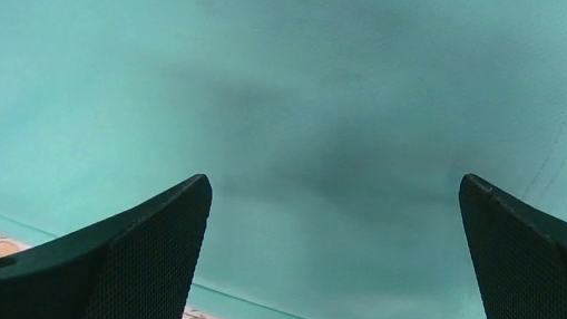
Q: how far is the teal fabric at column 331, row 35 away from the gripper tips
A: about 5.4 cm
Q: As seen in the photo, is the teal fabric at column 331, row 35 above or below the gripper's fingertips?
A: above
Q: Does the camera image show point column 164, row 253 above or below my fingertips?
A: below
